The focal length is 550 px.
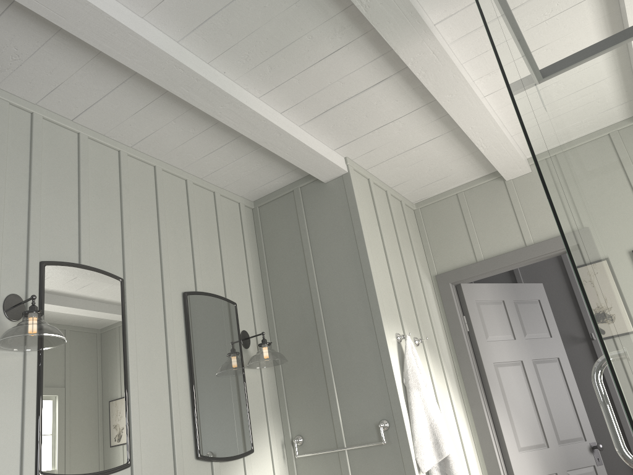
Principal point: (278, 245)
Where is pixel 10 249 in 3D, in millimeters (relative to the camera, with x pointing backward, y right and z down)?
(-2178, -1069, 14)

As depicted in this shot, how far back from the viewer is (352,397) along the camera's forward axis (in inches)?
118

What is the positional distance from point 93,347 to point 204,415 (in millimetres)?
698

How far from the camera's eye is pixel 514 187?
3730 millimetres

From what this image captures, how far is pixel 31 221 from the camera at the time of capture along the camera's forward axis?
2283mm

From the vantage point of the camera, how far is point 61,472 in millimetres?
2025

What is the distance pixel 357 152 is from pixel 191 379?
1647 millimetres

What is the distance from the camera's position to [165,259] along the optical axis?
112 inches

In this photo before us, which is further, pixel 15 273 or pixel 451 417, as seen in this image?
pixel 451 417

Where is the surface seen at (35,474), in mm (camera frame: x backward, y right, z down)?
(-1949, -867, 815)

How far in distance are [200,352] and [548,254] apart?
7.57 ft

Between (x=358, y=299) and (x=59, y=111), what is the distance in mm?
1834

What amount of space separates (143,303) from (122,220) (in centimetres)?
43

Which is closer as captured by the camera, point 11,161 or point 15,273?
point 15,273

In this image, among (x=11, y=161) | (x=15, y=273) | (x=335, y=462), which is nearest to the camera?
(x=15, y=273)

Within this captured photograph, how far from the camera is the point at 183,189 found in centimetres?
319

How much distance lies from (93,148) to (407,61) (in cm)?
156

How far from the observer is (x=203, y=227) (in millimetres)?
3220

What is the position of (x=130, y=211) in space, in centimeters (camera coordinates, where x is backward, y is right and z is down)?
(-279, -75, -17)

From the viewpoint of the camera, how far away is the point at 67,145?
8.51ft

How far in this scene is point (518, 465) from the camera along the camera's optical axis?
3.42 metres

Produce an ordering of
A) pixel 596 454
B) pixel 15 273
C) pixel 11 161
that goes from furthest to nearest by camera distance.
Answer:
pixel 596 454 > pixel 11 161 > pixel 15 273
